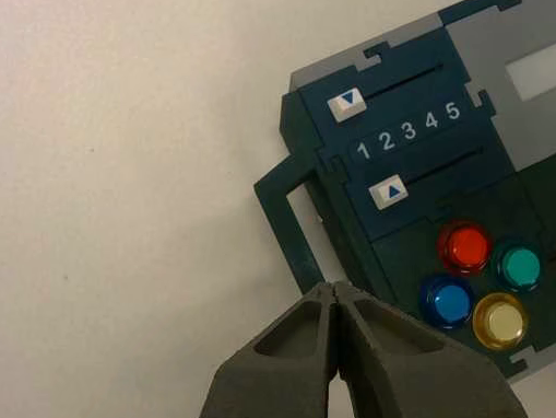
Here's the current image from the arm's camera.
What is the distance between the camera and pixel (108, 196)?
Pixel (108, 196) sits about 35.6 cm away.
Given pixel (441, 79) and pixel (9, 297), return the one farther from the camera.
Probably pixel (9, 297).
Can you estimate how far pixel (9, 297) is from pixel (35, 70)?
About 16.8 cm, straight-line.
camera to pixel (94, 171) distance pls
35.8 cm or so.
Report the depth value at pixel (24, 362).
Pixel (24, 362) sits about 34.3 cm away.
